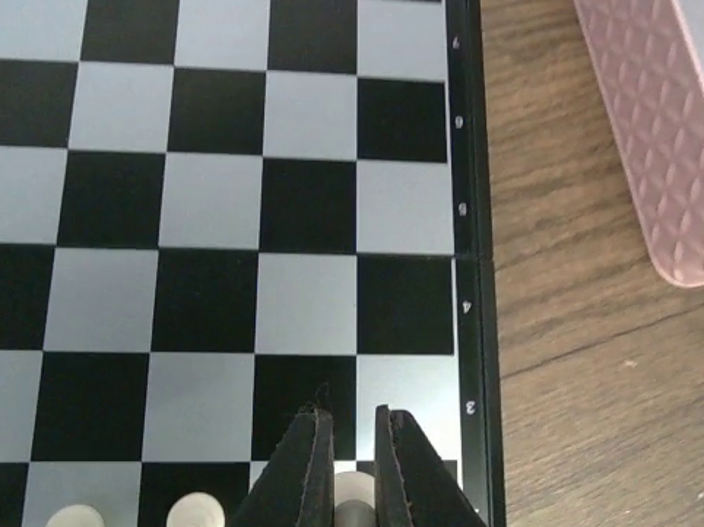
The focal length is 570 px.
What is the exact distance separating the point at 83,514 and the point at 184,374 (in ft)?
0.151

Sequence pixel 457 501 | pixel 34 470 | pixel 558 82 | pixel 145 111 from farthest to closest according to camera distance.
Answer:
pixel 558 82, pixel 145 111, pixel 34 470, pixel 457 501

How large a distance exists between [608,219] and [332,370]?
12.0 centimetres

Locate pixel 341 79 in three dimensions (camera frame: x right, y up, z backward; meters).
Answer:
(-0.004, 0.064, -0.198)

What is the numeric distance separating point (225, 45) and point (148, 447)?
13.3 centimetres

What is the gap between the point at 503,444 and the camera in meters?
0.182

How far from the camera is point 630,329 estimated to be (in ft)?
0.682

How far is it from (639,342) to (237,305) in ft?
0.470

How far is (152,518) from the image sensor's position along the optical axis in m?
0.166

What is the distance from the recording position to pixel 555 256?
0.210 m

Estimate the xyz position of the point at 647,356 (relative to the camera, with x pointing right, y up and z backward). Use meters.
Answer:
(0.107, -0.034, -0.207)

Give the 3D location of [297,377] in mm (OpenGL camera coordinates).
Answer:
(-17, -35, -178)

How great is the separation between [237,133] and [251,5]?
5.0 centimetres

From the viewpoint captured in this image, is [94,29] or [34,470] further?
[94,29]

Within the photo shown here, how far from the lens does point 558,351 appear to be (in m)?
0.204

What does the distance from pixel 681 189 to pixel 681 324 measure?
53 mm

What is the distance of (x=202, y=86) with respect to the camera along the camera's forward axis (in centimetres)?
19.2

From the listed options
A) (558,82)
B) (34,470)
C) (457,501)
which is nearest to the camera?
(457,501)

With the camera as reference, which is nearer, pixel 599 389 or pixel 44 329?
pixel 44 329

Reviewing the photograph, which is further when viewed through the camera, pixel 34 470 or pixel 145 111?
pixel 145 111

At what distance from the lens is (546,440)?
198 millimetres

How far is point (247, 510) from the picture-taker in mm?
63

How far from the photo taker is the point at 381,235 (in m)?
0.189
